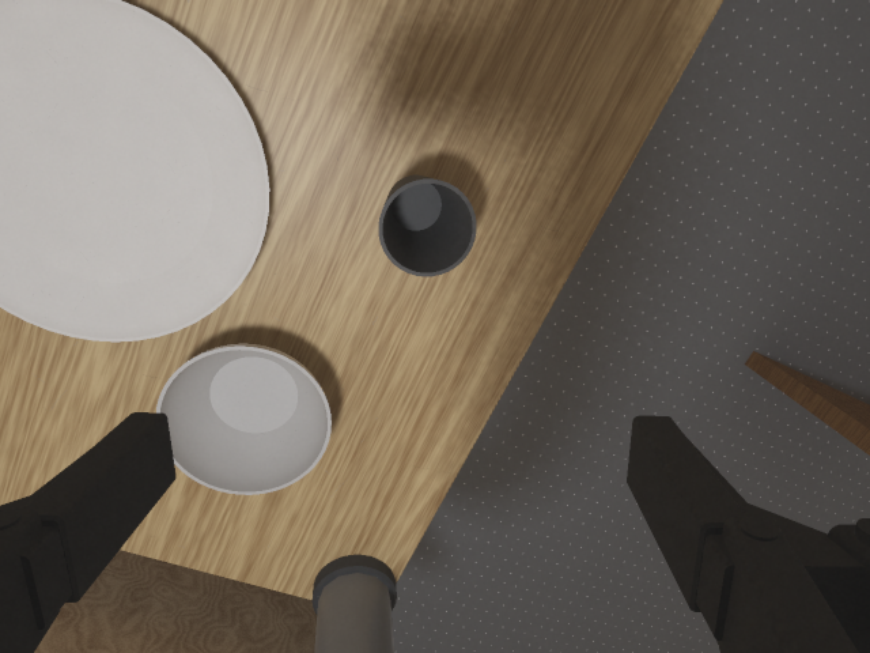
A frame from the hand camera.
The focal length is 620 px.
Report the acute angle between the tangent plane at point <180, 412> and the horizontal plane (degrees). 60 deg
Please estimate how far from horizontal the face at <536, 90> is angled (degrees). 0 deg
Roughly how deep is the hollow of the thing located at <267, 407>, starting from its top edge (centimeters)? 5.1 cm
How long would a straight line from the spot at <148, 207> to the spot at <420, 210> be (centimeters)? 22.2 cm
